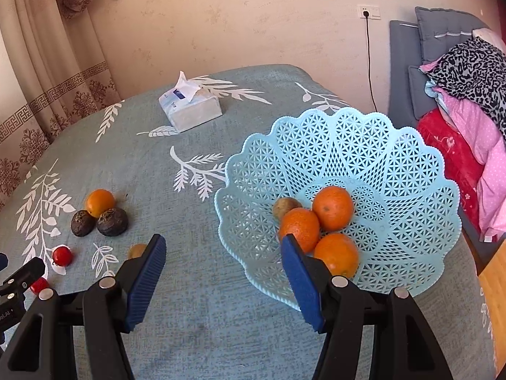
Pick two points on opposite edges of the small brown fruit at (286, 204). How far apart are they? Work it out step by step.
Real size ≈ 2.4 cm
Edges: (272, 214), (295, 199)
Apparent size = √((295 − 272)² + (214 − 199)²) = 27 px
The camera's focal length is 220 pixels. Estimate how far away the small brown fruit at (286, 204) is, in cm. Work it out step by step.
Depth = focal length × real size / apparent size = 220 × 2.4 / 27 = 19.6 cm
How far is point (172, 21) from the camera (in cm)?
89.9
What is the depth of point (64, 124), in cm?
65.5
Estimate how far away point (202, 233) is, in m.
0.223
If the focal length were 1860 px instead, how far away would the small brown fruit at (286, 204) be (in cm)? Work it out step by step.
Depth = focal length × real size / apparent size = 1860 × 2.4 / 27 = 165.3 cm
